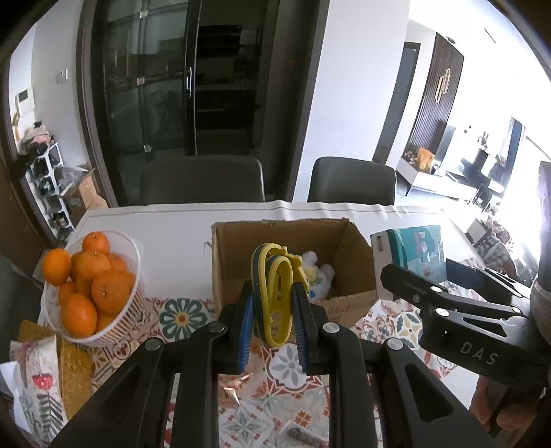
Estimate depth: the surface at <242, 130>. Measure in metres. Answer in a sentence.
Measured from the camera, the surface at <242, 130> is 2.85 meters away.
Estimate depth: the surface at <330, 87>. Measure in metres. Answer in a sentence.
Measured from the camera, the surface at <330, 87> is 1.05 meters away.
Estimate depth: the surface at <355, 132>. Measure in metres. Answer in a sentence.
Measured from the camera, the surface at <355, 132> is 1.29 meters away.
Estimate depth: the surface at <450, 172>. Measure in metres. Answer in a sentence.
Measured from the camera, the surface at <450, 172> is 2.39 meters away.
